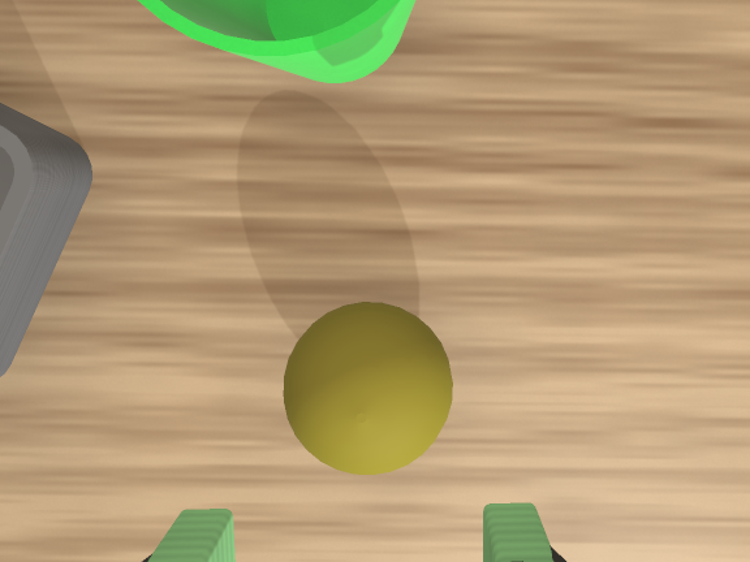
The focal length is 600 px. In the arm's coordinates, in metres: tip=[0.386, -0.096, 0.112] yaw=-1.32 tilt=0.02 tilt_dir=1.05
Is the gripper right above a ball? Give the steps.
Ball: pixel (367, 388)
Going straight down, the gripper lands at: (380, 416)
Gap right in the image ≈ -0.004 m
Gap up in the image ≈ 0.009 m
Image right, in the arm's axes = (cos(yaw), sin(yaw)) = (cos(-1.32), sin(-1.32)) = (0.248, -0.969)
Image up, in the arm's axes = (-sin(yaw), cos(yaw)) = (0.969, 0.248)
Move = gap right × image right + gap up × image up = -0.004 × (0.248, -0.969) + 0.009 × (0.969, 0.248) = (0.008, 0.006) m
Target = tip + move = (0.386, -0.096) + (0.008, 0.006) = (0.394, -0.090) m
Distance to move = √(0.008² + 0.006²) = 0.010 m
Lined up (within 0.02 m)? 0.010 < 0.02, so yes
